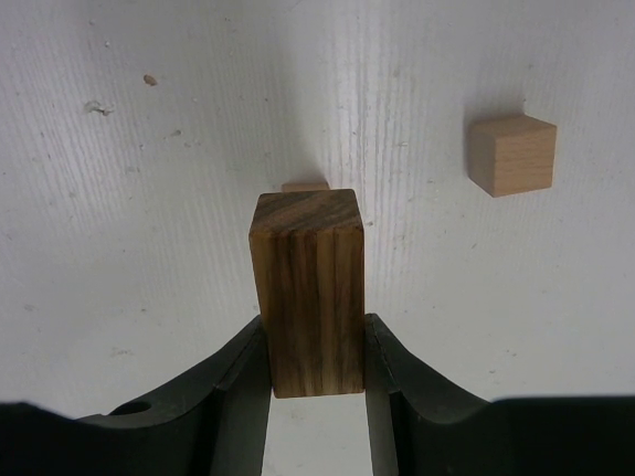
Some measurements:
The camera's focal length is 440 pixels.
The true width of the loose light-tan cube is 4.2 centimeters.
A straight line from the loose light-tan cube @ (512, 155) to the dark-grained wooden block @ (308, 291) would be 13.2 centimeters long.
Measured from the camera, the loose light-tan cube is 19.8 centimeters away.
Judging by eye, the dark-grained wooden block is 12.0 centimeters from the camera.
